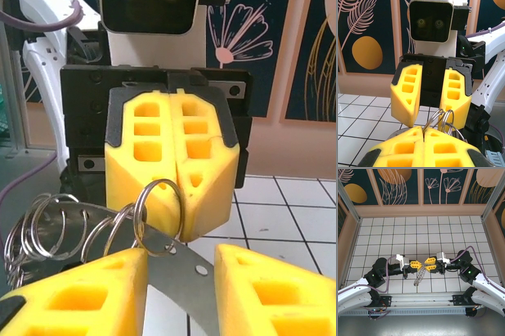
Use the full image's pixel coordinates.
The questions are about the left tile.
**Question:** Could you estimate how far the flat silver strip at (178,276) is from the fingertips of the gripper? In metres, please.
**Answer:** Around 0.008 metres

